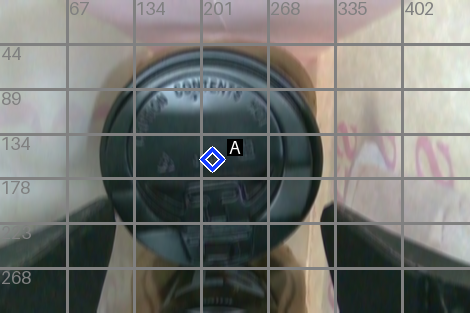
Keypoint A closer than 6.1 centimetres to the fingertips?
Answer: yes
